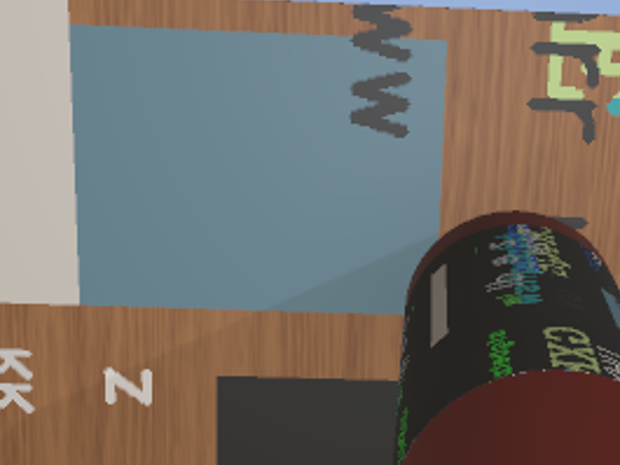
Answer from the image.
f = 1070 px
Question: Need depth of pixel (328, 61) from the camera.
Answer: approx. 32.2 centimeters

Question: How far is pixel (588, 267) away from pixel (328, 61)?
Answer: approx. 9.9 centimeters

Question: How far does the camera sit from pixel (52, 424)?
Answer: approx. 36.8 centimeters

Question: What is the direct line distance between pixel (52, 424) and pixel (298, 328)?
Answer: approx. 8.6 centimeters

Question: Give the depth of pixel (588, 267) relative to the camera.
Answer: approx. 29.2 centimeters

Question: How far apart are pixel (38, 389) and pixel (588, 8) in real space, point to point?
Answer: approx. 21.1 centimeters

Question: Pixel (588, 8) closer than 50 centimeters to the lens? (yes/no)
Answer: yes

Question: How far does the camera sit from pixel (38, 389)?
Answer: approx. 36.5 centimeters

